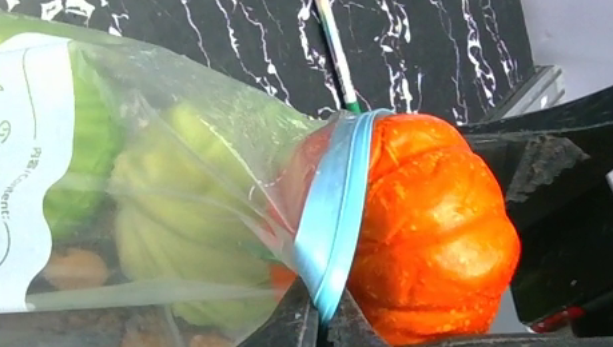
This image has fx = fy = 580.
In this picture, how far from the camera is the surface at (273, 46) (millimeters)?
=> Approximately 439 mm.
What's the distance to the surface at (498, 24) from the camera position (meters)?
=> Looks like 0.659 m.
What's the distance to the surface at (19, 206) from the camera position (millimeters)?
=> Roughly 186 mm.
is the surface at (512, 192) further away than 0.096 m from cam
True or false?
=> true
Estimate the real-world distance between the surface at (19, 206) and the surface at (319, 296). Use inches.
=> About 4.6 in, straight-line.
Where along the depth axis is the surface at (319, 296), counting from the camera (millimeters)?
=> Maybe 117 mm.
